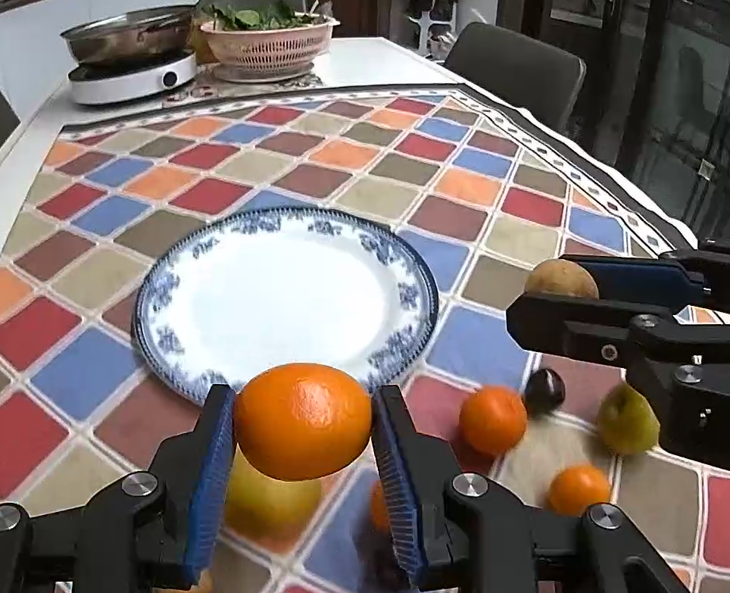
Work out how far pixel x=174, y=307 is from the camera's viewpoint. Give it in centimetres. Reply in plain English.
The depth is 31.6 centimeters.

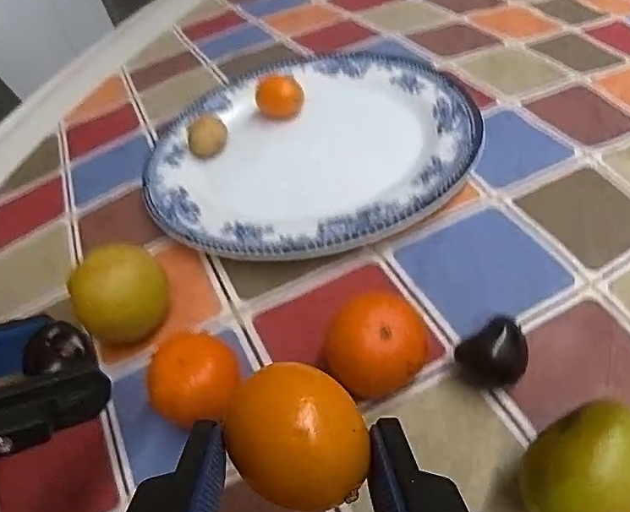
Work out how far pixel x=607, y=248 is from the camera's viewpoint. Give it in centimetres. Reply in plain English.
The depth is 23.8 centimeters.

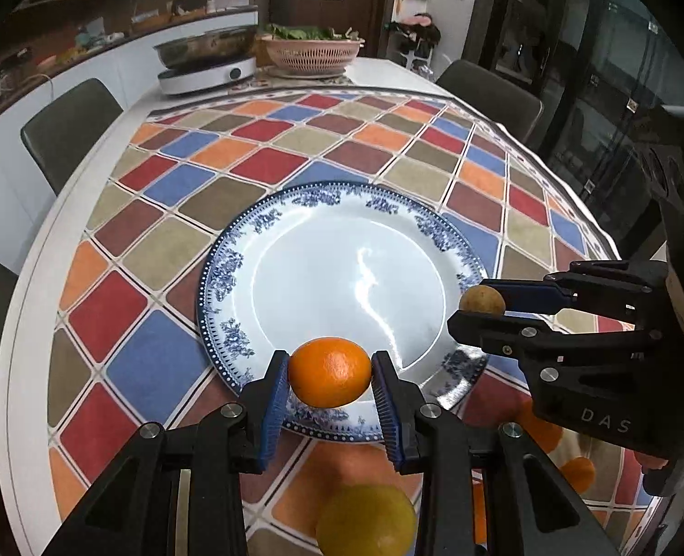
Work out how far pixel x=179, y=291 is from the camera's viewpoint. Give it in centimetres. Reply in plain English.
The depth is 18.8 centimeters.

